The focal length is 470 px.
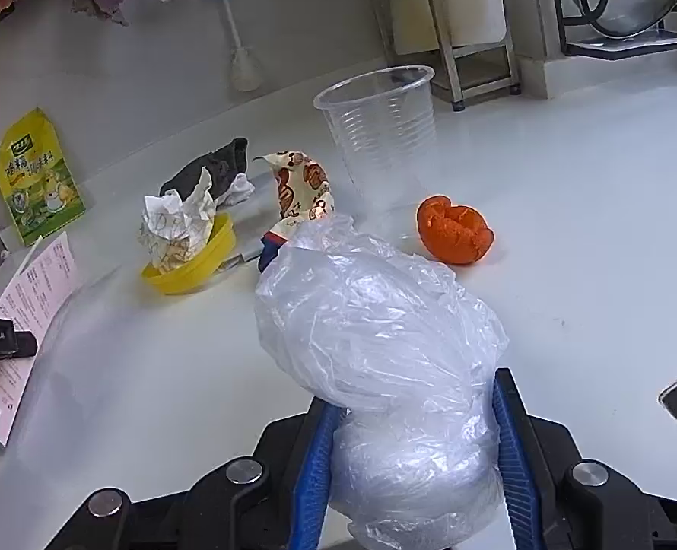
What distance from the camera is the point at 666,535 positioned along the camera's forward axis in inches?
2.19

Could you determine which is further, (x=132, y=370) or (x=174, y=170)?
(x=174, y=170)

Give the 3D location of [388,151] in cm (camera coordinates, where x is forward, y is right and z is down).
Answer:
(25.3, 2.7, -6.9)

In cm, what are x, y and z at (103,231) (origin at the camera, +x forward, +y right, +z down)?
(50.9, -28.3, -5.1)

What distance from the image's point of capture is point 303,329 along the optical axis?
10.7 cm

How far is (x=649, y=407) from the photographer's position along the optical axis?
14.2cm

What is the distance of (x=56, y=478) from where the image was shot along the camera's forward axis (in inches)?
8.34

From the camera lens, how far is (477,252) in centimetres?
23.5

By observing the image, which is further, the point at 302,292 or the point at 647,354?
the point at 647,354

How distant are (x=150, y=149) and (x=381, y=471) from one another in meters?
0.635

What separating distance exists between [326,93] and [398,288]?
0.627 ft

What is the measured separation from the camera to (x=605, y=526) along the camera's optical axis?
56 mm

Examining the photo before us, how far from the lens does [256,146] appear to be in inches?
22.06

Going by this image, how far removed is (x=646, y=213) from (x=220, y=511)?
270mm

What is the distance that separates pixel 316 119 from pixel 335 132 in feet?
1.113

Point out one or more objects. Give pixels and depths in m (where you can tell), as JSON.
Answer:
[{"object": "crumpled clear bag", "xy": [383, 360]}, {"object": "bench", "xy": [604, 230], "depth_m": 0.232}, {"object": "orange peel", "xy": [456, 230], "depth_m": 0.234}, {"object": "clear cup", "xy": [379, 131]}]

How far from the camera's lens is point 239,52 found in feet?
1.892

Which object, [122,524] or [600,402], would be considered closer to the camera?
[122,524]
